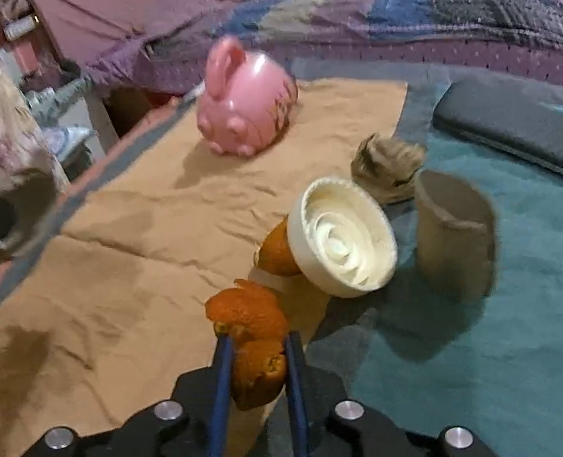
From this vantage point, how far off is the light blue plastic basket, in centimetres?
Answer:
not in frame
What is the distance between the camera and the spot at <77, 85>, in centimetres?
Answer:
113.3 cm
